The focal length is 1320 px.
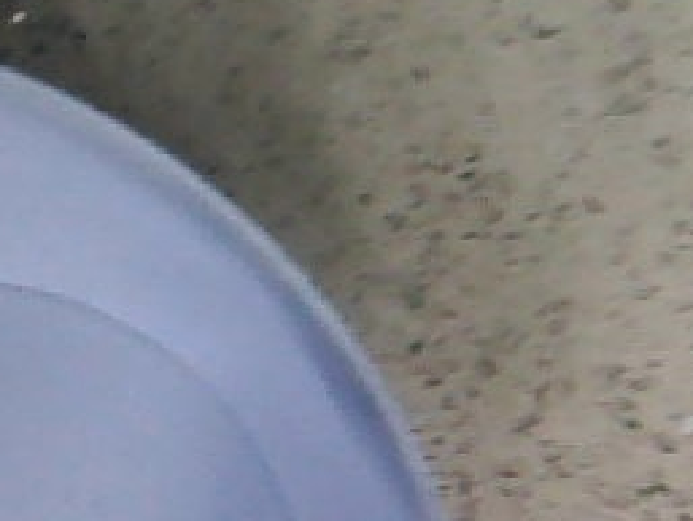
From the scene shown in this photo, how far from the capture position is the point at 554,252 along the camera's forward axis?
0.681 ft

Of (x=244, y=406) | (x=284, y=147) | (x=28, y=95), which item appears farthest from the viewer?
(x=284, y=147)

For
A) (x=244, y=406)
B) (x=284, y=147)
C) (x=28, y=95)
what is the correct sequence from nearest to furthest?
1. (x=28, y=95)
2. (x=244, y=406)
3. (x=284, y=147)

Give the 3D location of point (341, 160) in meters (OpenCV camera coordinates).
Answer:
(-0.001, -0.016, 0.210)

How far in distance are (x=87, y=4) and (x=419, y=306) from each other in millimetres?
71

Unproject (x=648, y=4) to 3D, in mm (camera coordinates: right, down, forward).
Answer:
(48, -41, 211)

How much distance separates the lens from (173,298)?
7.04 inches

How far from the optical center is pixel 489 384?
20.6cm

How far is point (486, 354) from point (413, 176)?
30 mm

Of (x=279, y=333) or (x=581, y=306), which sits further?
(x=581, y=306)

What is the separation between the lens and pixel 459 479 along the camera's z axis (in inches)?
8.08

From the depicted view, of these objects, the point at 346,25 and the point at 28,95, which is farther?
the point at 346,25

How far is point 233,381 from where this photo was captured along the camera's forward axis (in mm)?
187

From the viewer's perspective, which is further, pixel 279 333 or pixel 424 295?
pixel 424 295

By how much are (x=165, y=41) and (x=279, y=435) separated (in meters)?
0.07

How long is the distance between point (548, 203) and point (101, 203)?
2.96 inches

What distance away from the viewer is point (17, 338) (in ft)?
0.65

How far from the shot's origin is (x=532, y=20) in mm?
211

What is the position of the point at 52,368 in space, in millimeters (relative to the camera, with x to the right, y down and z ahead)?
(-43, 16, 197)

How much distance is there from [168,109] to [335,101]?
26 mm

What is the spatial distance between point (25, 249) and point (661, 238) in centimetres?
9.6

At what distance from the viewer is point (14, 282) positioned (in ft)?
0.64

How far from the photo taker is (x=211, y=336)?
18.2 centimetres
